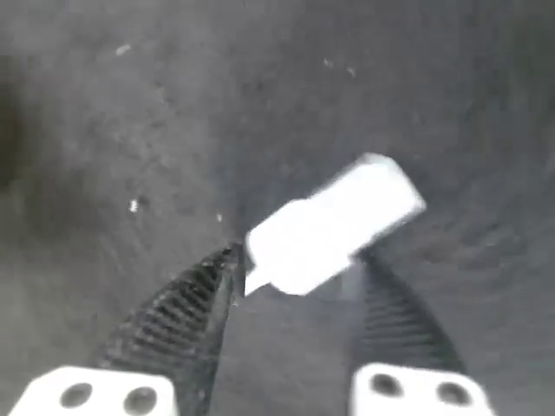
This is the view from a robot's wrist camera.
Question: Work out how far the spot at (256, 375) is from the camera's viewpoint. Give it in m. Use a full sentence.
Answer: Measured from the camera, the spot at (256, 375) is 0.165m away.

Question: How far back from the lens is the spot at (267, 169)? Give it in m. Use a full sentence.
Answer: Relative to the camera, the spot at (267, 169) sits at a depth of 0.118m.

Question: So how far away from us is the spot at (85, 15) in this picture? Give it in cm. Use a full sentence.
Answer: Seen from the camera, the spot at (85, 15) lies at a depth of 9.9cm.

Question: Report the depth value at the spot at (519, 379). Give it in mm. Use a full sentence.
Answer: The spot at (519, 379) sits 165mm from the camera.

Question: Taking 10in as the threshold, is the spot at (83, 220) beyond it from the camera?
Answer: nope

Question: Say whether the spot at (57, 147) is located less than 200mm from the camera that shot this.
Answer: yep

